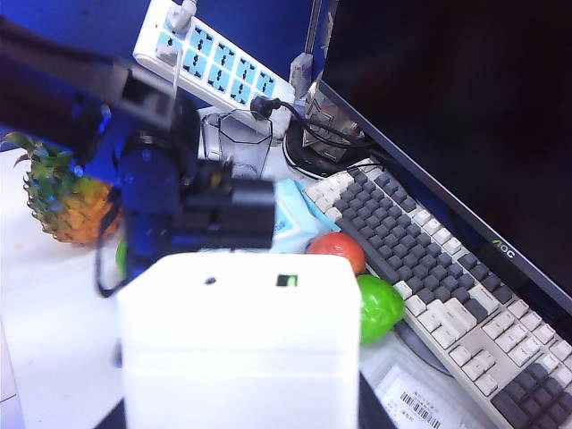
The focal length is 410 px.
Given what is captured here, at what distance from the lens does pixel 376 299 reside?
0.453m

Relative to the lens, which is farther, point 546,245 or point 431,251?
point 431,251

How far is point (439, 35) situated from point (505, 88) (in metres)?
0.078

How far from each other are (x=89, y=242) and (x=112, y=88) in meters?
0.368

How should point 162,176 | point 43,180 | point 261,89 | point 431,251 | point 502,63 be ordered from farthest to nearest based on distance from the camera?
1. point 261,89
2. point 431,251
3. point 43,180
4. point 502,63
5. point 162,176

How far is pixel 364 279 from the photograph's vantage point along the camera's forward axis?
1.564 feet

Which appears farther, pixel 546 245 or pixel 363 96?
pixel 363 96

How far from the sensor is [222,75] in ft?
2.070

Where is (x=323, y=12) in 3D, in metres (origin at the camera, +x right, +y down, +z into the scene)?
(0.056, -0.356, 0.725)

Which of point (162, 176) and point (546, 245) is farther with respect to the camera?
point (546, 245)

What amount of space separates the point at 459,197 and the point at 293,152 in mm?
317

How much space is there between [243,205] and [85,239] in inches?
12.36

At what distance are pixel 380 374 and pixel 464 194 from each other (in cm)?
22.7

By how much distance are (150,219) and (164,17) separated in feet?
1.318

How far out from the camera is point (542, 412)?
43.1cm

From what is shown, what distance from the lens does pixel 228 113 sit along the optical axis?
2.055 ft

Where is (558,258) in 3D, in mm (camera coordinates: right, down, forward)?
(235, 40, 359)

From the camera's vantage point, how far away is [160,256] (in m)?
0.304

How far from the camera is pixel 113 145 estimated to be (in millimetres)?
234

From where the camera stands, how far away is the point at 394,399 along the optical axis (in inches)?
17.82

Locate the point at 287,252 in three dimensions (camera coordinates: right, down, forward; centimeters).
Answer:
(-0.5, 5.0, 52.3)

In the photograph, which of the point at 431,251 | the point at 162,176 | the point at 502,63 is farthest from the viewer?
the point at 431,251

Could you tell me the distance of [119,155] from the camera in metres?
0.237
